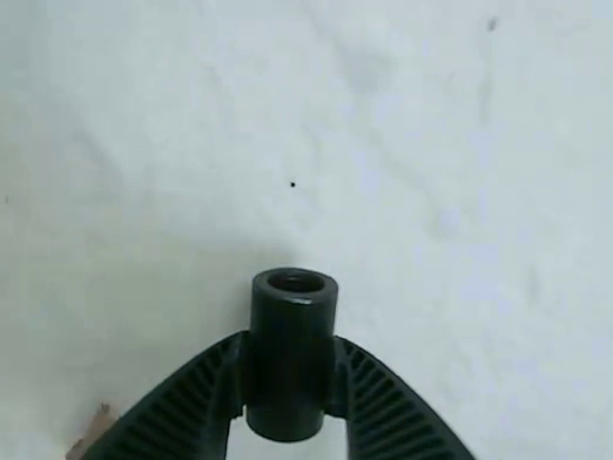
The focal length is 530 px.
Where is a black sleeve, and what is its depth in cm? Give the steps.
Position in the image: (291, 340)
Edge pixels: (280, 442), (300, 269)
Apparent size = √((300 - 280)² + (442 - 269)²) = 174 px
True size ≈ 4.0 cm
Depth = focal length · true size / apparent size = 530 · 4.0 / 174 = 12.2 cm
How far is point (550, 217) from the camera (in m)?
0.123
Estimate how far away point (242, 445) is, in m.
0.143
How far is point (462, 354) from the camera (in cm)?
13.4
